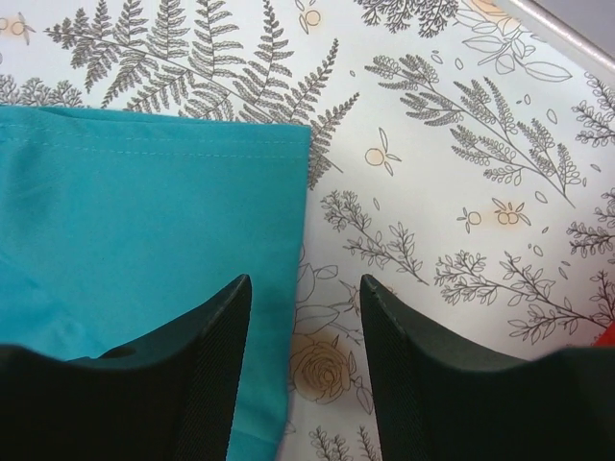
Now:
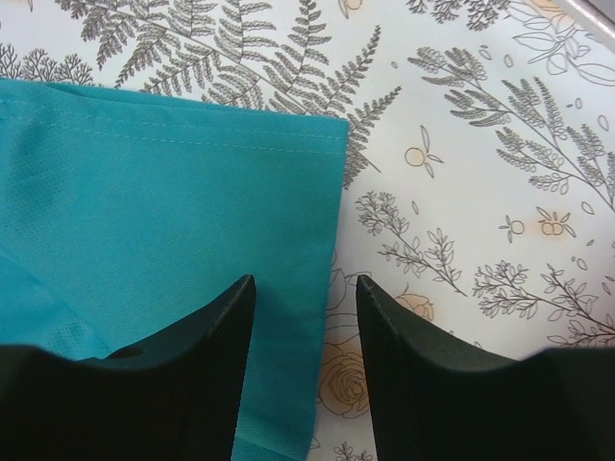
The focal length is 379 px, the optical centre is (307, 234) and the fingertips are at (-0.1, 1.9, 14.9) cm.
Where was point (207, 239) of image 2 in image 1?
[186, 242]
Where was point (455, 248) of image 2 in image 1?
[415, 240]
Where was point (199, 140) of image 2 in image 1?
[176, 151]
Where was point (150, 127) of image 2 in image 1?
[132, 141]
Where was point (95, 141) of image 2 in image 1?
[84, 157]
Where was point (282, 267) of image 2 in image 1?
[254, 264]
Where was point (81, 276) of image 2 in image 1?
[73, 279]
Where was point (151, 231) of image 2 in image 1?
[136, 236]
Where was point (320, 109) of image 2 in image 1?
[285, 118]
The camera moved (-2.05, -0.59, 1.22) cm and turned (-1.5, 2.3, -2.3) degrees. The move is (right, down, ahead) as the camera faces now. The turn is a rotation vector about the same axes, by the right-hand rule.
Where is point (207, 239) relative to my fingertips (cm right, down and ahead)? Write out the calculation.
In image 1: (186, 242)
Lens distortion: small
Corrected for the turn = (186, 242) rotated by (1.5, -2.3, 2.3) degrees = (169, 227)
Disparity in x = 169 − 207 = -38 px
Pixels from centre = 169 − 307 = -138 px
Depth = (focal length × move right − pixels from centre × move ahead) / disparity = (379 × (-2.05) − (-138) × 1.22) / (-38) = (-776.95 − (-168.36)) / (-38) = -608.59 / (-38) = 16.0 cm
Right of the camera = (x − centre x) × depth / focal length = (207 − 307) × 16.0 / 379 = -4.2 cm
Down from the camera = (y − centre y) × depth / focal length = (239 − 234) × 16.0 / 379 = 0.2 cm
From the fingertips = (right, down, depth) − fingertips = (-4.2, 0.2, 16.0) − (-0.1, 1.9, 14.9) = (-4.1, -1.7, 1.1) cm
Is that point where the fingertips would close? no
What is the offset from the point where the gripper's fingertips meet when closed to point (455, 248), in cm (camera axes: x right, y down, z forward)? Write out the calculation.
In image 1: (415, 240)
Lens distortion: small
Corrected for the turn = (415, 240) rotated by (1.5, -2.3, 2.3) degrees = (399, 234)
Disparity in x = 399 − 455 = -56 px
Pixels from centre = 399 − 307 = 92 px
Depth = (focal length × move right − pixels from centre × move ahead) / disparity = (379 × (-2.05) − 92 × 1.22) / (-56) = (-776.95 − 112.24) / (-56) = -889.19 / (-56) = 15.9 cm
Right of the camera = (x − centre x) × depth / focal length = (455 − 307) × 15.9 / 379 = 6.2 cm
Down from the camera = (y − centre y) × depth / focal length = (248 − 234) × 15.9 / 379 = 0.6 cm
From the fingertips = (right, down, depth) − fingertips = (6.2, 0.6, 15.9) − (-0.1, 1.9, 14.9) = (6.3, -1.3, 1.0) cm
Is that point where the fingertips would close? no
